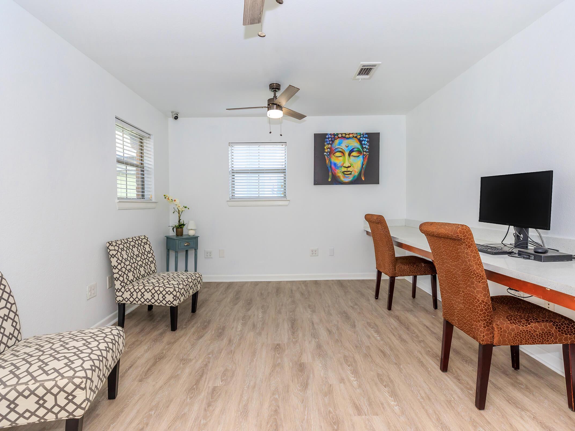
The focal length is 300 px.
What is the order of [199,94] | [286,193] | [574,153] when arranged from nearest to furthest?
1. [574,153]
2. [199,94]
3. [286,193]

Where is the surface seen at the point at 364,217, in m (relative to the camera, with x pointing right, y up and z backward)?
(0.99, -0.03, -3.75)

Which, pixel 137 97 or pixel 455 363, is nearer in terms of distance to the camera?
pixel 455 363

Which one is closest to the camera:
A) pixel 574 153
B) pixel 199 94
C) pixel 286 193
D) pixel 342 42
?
pixel 574 153

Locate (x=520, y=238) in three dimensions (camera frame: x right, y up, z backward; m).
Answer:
(1.58, -0.16, -1.97)

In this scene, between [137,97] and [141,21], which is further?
[137,97]

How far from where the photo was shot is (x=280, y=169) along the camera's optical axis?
4.29m

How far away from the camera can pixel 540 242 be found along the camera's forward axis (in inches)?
78.1

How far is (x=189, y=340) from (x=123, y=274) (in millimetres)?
847

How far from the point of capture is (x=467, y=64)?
8.59 feet

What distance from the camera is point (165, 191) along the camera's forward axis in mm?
4136

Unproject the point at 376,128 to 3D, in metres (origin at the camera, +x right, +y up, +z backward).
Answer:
(1.28, 1.24, -4.21)

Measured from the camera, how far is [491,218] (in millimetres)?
2199

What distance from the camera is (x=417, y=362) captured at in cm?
204

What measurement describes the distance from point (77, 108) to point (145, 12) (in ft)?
3.30

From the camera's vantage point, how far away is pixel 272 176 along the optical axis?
14.1 feet

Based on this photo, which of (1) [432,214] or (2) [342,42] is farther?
(1) [432,214]

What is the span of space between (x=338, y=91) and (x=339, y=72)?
1.60ft

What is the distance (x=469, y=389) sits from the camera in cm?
173

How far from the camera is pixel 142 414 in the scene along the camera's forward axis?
159 cm

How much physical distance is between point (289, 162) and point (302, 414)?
127 inches

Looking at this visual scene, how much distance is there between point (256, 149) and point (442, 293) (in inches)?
126

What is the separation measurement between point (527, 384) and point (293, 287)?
8.45ft
